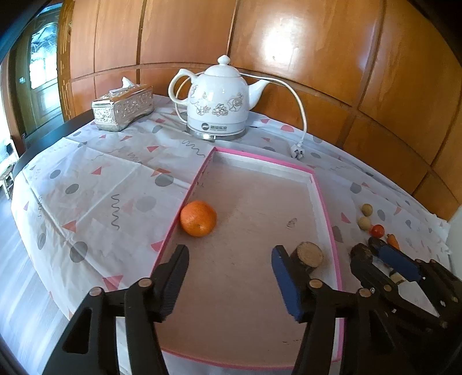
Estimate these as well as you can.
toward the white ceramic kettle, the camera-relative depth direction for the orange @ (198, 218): farther
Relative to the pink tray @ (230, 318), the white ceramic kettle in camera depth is farther.
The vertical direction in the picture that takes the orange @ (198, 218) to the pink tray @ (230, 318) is down.
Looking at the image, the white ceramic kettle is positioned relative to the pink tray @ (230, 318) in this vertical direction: up.
